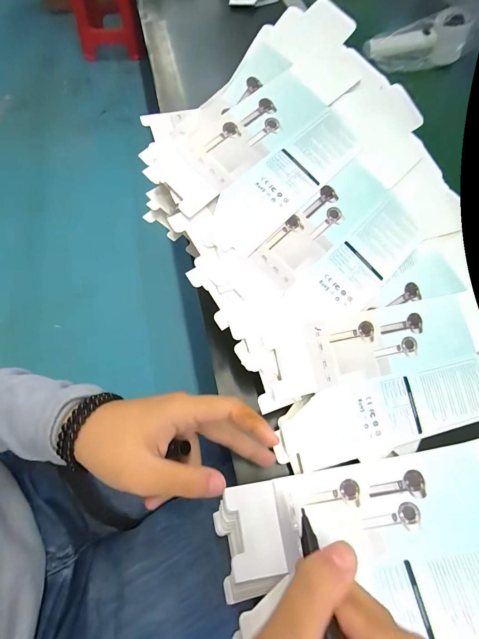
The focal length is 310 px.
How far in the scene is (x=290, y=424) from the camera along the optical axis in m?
0.249

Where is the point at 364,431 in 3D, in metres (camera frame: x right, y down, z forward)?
(0.103, 0.093, 0.257)

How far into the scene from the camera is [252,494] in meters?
0.237

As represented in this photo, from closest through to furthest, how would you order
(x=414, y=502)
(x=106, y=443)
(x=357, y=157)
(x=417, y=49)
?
(x=106, y=443), (x=414, y=502), (x=357, y=157), (x=417, y=49)

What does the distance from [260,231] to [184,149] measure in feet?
0.333

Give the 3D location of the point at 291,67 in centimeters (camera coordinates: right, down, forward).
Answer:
(5.5, -26.5, 32.2)

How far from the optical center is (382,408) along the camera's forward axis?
0.866ft

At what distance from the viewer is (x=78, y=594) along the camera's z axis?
32.3 cm

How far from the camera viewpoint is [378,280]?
0.288 metres

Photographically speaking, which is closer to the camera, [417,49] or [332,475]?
[332,475]

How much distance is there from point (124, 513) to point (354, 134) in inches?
19.36

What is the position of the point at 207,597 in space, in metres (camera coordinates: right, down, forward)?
(-0.031, 0.269, 0.301)

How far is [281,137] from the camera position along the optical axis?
0.299 metres

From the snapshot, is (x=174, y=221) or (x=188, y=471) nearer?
(x=188, y=471)

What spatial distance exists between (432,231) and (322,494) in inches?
10.64

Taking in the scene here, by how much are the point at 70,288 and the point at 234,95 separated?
6.774ft

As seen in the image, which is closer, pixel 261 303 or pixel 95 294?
pixel 261 303

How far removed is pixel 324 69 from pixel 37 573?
581 mm

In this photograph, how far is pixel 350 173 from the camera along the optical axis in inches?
12.05

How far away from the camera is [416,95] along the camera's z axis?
58.8 cm

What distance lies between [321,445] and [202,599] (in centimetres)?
20.4

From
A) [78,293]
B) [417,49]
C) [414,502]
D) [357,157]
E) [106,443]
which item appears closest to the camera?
[106,443]

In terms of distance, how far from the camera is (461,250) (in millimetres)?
316
